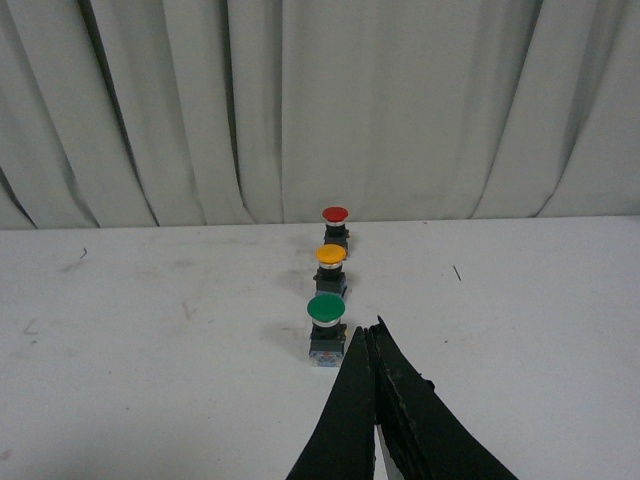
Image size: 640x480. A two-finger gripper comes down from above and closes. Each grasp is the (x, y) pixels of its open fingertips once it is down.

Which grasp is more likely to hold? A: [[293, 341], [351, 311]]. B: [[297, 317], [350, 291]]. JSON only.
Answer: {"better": "A", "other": "slips"}

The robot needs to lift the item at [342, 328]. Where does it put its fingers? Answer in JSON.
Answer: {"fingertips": [[298, 327], [355, 329]]}

